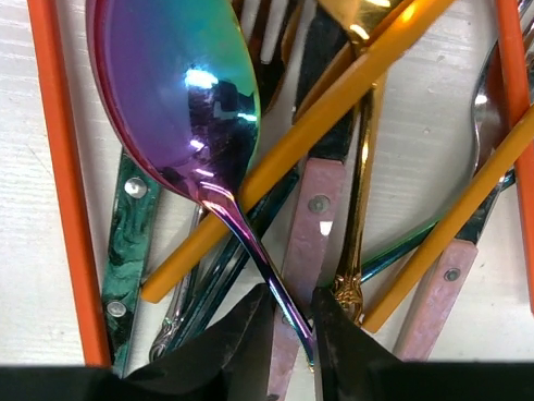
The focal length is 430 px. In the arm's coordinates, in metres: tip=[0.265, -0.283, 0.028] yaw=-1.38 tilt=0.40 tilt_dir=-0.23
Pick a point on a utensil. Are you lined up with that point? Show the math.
Utensil: at (48, 12)
Where the gripper would land: (293, 293)
Error right in the image ≈ -0.057 m
Error up in the image ≈ 0.087 m
Image right, in the arm's axes = (cos(yaw), sin(yaw)) = (cos(-1.38), sin(-1.38)) = (0.190, -0.982)
Image up, in the arm's axes = (-sin(yaw), cos(yaw)) = (0.982, 0.190)
Move = error right × image right + error up × image up = -0.057 × (0.190, -0.982) + 0.087 × (0.982, 0.190) = (0.075, 0.073) m
New position = tip + move = (0.265, -0.283) + (0.075, 0.073) = (0.340, -0.210) m
Length of the move = √(0.075² + 0.073²) = 0.105 m
Lined up (within 0.02 m)? 0.105 ≥ 0.02, so no
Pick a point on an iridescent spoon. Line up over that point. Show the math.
Iridescent spoon: at (169, 52)
Where the gripper would land: (293, 293)
Error right in the image ≈ -0.029 m
Error up in the image ≈ 0.079 m
Image right, in the arm's axes = (cos(yaw), sin(yaw)) = (cos(-1.38), sin(-1.38)) = (0.190, -0.982)
Image up, in the arm's axes = (-sin(yaw), cos(yaw)) = (0.982, 0.190)
Move = error right × image right + error up × image up = -0.029 × (0.190, -0.982) + 0.079 × (0.982, 0.190) = (0.072, 0.043) m
New position = tip + move = (0.265, -0.283) + (0.072, 0.043) = (0.337, -0.240) m
Length of the move = √(0.072² + 0.043²) = 0.084 m
Lined up before the move (within 0.02 m)? 0.084 ≥ 0.02, so no
